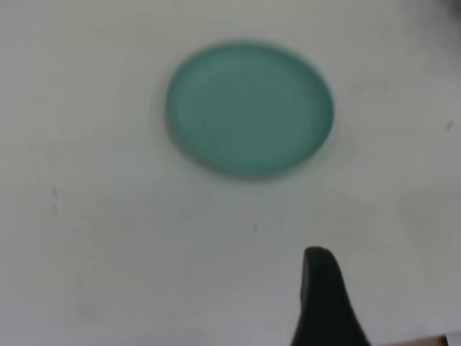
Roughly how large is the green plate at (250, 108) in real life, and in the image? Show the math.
Actual size: about 19.5 cm
Edges: (172, 77), (323, 142)
Apparent size = sqrt((323 - 172)^2 + (142 - 77)^2) = 164 px
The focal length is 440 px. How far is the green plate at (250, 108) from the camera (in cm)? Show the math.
Distance = focal length * actual size / apparent size = 440 * 19.5 / 164 = 52.3 cm
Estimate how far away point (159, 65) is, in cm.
55.6
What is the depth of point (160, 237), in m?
0.451
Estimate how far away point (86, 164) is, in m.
0.482
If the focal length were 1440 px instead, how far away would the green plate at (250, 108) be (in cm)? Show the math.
Distance = focal length * actual size / apparent size = 1440 * 19.5 / 164 = 171.2 cm
